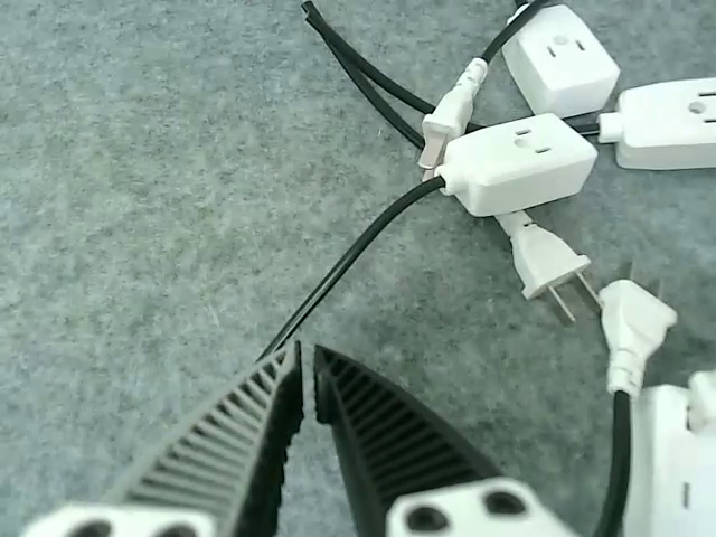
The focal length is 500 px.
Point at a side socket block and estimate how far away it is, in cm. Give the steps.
Pixel: (671, 121)
Edge pixels: (657, 83), (657, 169)
Apparent span = 169 − 83 = 86 px
True span ≈ 3.3 cm
Depth = focal length × true span ÷ apparent span = 500 × 3.3 ÷ 86 = 19.2 cm
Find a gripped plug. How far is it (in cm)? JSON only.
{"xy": [632, 319], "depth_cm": 16.7}
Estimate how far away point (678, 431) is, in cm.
14.9
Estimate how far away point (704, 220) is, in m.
0.197
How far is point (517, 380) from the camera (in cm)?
17.7
